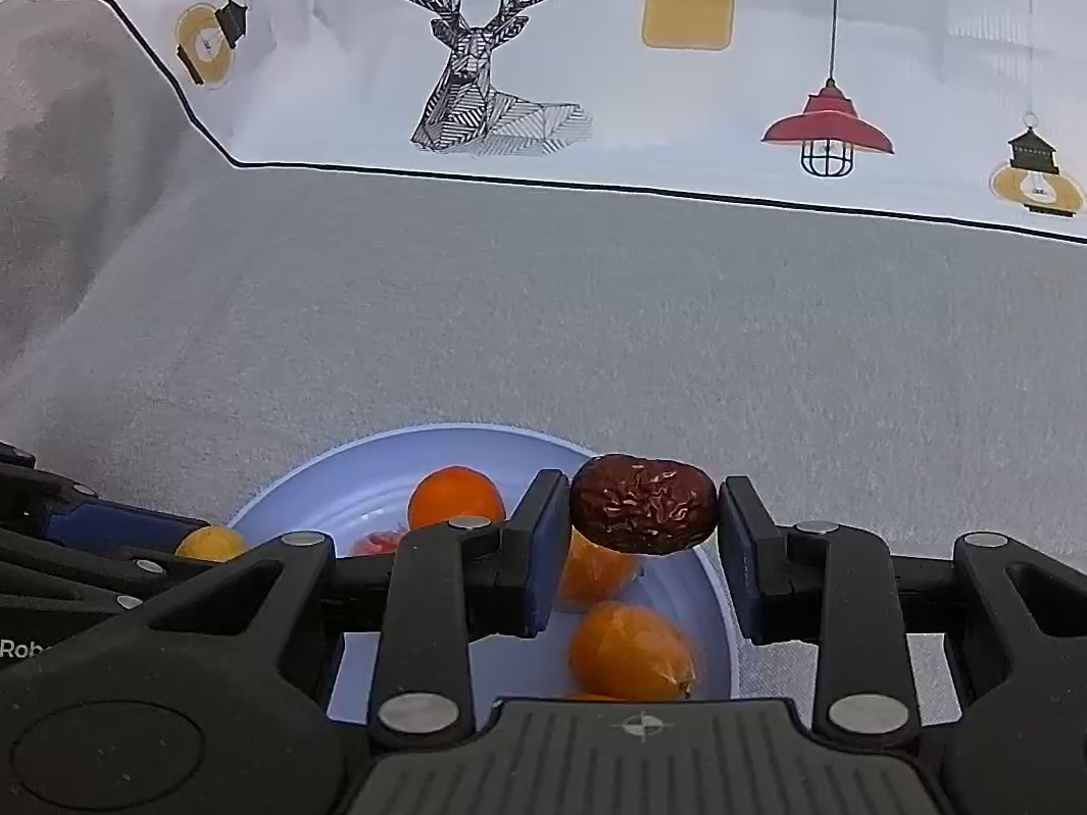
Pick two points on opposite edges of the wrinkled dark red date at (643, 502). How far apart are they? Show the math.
True size ≈ 1.8 cm
Edges: (637, 553), (649, 460)
Size in pixels = sqrt((649 - 637)^2 + (553 - 460)^2) = 94 px
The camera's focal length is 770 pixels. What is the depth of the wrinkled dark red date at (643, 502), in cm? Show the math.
Depth = focal length * true size / size in pixels = 770 * 1.8 / 94 = 14.7 cm
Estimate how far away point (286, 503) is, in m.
0.273
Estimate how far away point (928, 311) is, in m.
0.363
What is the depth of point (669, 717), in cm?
5.8
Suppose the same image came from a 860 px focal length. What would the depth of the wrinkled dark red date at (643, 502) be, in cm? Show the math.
Depth = focal length * true size / size in pixels = 860 * 1.8 / 94 = 16.5 cm
